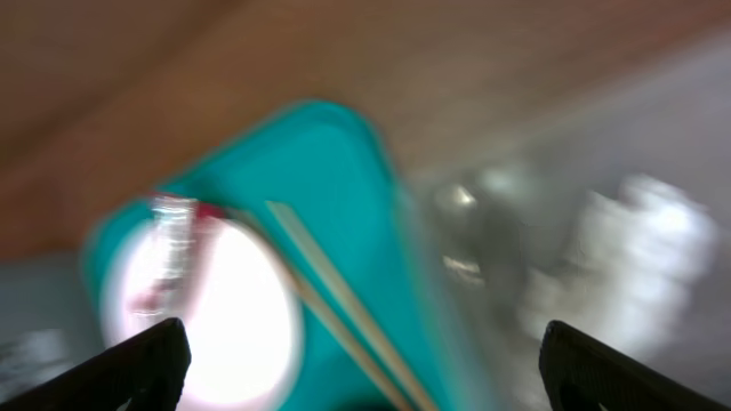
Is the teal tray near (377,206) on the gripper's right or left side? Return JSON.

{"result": "right"}

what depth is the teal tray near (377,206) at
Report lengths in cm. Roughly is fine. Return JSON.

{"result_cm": 28}

